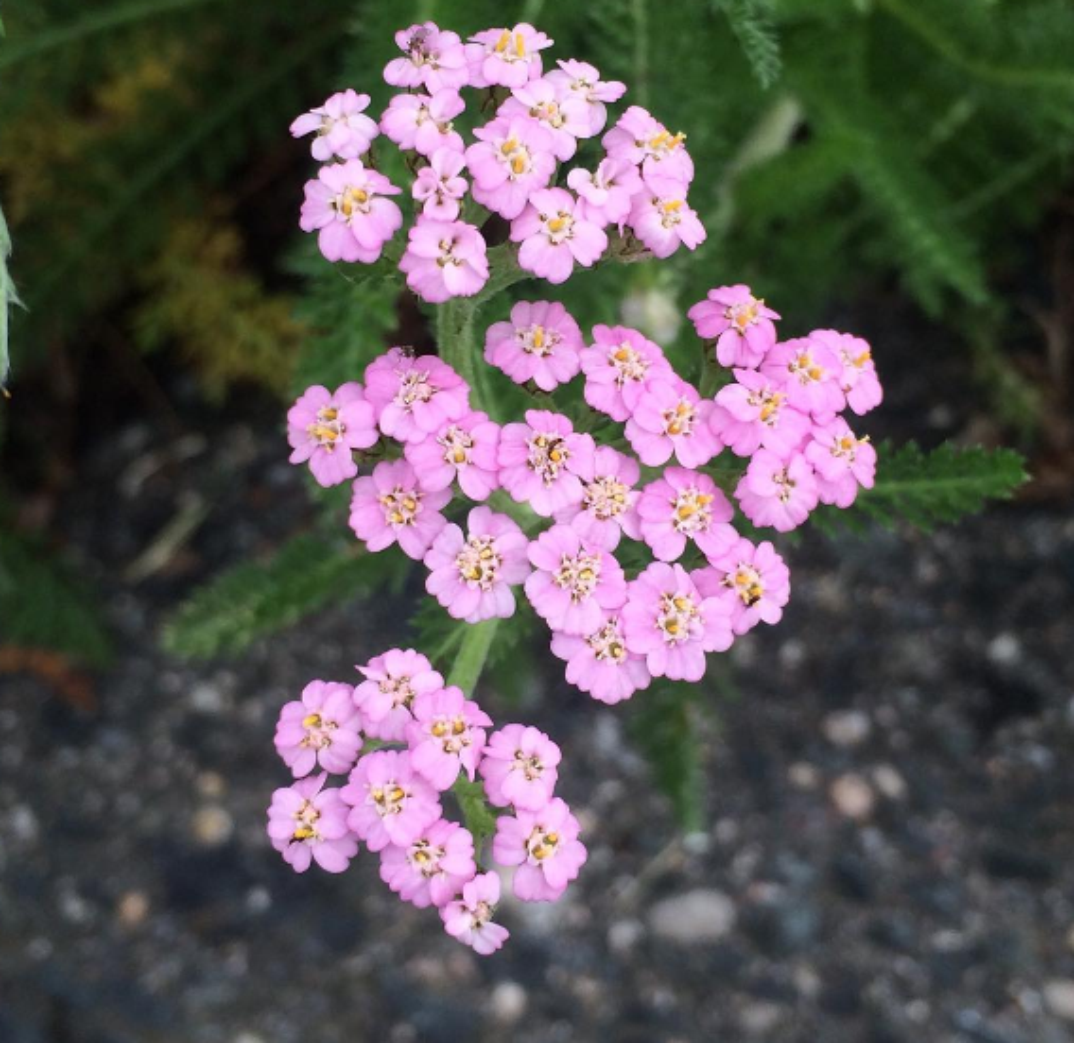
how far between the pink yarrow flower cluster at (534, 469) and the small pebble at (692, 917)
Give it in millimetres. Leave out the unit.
102

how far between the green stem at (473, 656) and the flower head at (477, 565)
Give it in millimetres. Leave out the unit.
10

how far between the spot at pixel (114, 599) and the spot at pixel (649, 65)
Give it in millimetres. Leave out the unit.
106

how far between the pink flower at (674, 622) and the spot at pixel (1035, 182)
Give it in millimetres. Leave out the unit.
121

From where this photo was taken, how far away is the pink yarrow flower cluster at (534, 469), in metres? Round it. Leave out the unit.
0.14

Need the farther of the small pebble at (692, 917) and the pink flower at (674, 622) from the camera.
small pebble

